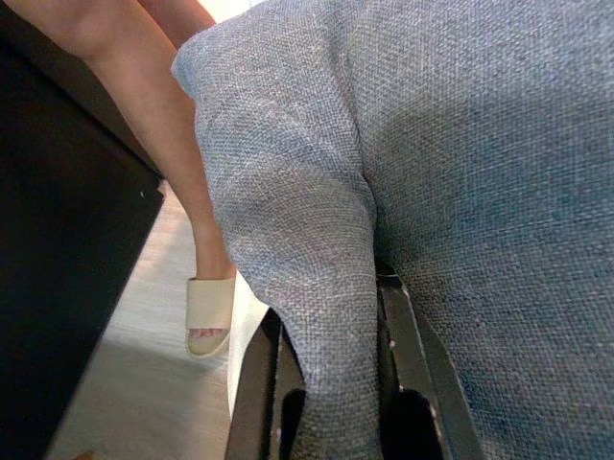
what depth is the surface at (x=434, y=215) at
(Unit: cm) 9.0 cm
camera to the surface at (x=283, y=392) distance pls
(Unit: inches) 2.4 in
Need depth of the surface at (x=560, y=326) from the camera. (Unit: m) 0.074 m
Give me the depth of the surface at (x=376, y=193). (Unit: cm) 9.8 cm
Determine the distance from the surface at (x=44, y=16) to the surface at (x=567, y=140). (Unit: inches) 18.9 in
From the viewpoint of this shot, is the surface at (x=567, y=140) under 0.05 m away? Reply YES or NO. NO
